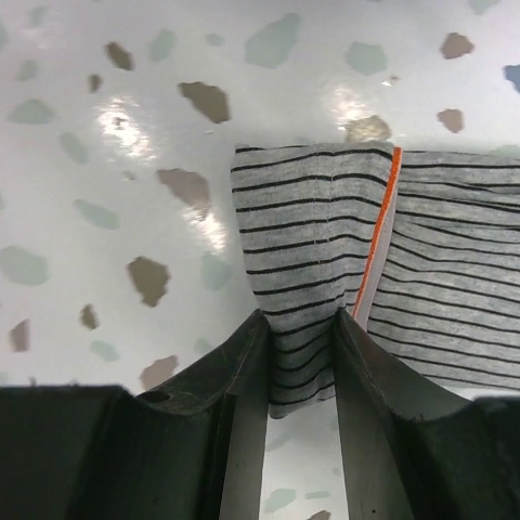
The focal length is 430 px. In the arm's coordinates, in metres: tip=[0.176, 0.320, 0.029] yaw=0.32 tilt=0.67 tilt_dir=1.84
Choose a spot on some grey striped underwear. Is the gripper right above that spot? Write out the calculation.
Grey striped underwear: at (509, 289)
Spot straight below the gripper: (301, 317)
Error right in the image ≈ 0.083 m
Error up in the image ≈ 0.005 m
Image right, in the arm's axes = (cos(yaw), sin(yaw)) = (cos(0.32), sin(0.32)) = (0.949, 0.315)
Image up, in the arm's axes = (-sin(yaw), cos(yaw)) = (-0.315, 0.949)
Move = error right × image right + error up × image up = 0.083 × (0.949, 0.315) + 0.005 × (-0.315, 0.949) = (0.077, 0.031) m
Target = tip + move = (0.176, 0.320) + (0.077, 0.031) = (0.253, 0.351) m
Distance to move = √(0.077² + 0.031²) = 0.083 m
Lined up (within 0.02 m)? 0.083 ≥ 0.02, so no
